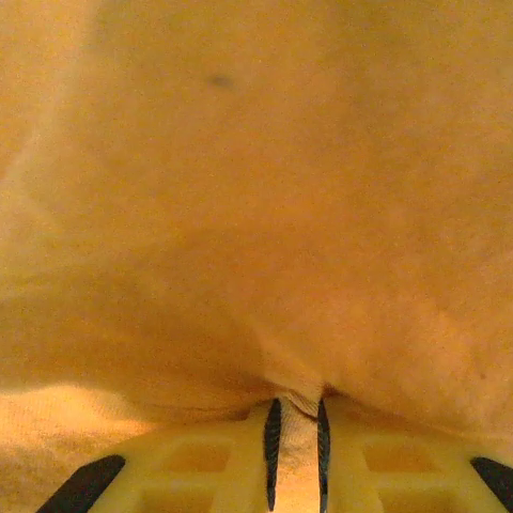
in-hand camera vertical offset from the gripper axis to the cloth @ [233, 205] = 5 centimeters up
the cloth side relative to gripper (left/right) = left
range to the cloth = 8 centimeters
